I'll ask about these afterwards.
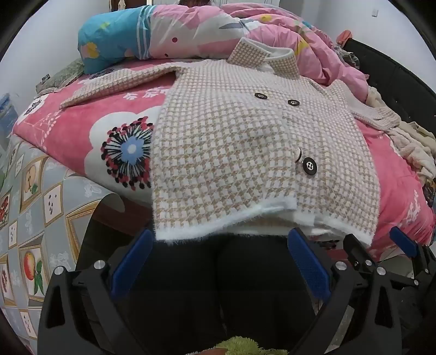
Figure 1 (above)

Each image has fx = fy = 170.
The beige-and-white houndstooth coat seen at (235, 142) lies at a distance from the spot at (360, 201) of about 23.8 cm.
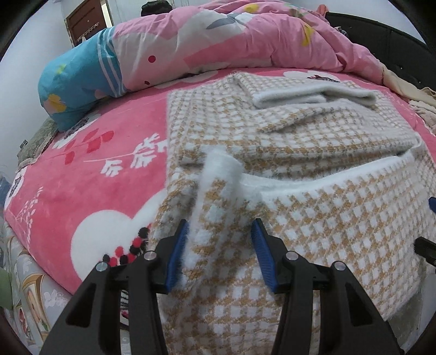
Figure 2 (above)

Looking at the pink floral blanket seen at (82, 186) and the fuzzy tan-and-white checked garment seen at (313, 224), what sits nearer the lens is the fuzzy tan-and-white checked garment.
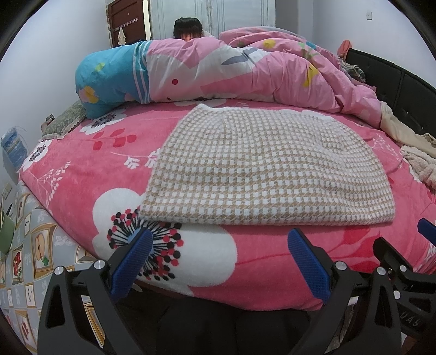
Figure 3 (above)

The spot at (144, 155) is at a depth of 33.5 cm.
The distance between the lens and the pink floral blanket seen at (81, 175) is 30.2 cm.
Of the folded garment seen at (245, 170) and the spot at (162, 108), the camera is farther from the spot at (162, 108).
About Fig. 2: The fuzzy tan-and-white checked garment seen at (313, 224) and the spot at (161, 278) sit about 9.8 cm from each other.
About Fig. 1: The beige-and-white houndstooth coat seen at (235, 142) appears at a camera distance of 22.0 cm.
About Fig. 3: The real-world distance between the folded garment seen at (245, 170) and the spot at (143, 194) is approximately 16.8 cm.
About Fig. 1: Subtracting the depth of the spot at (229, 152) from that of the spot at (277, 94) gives 10.9 cm.
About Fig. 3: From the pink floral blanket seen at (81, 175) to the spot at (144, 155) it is 17.5 cm.
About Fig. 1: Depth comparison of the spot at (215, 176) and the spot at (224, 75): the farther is the spot at (224, 75).
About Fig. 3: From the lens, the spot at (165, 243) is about 21.0 cm away.
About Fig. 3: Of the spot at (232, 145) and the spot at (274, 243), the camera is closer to the spot at (274, 243).
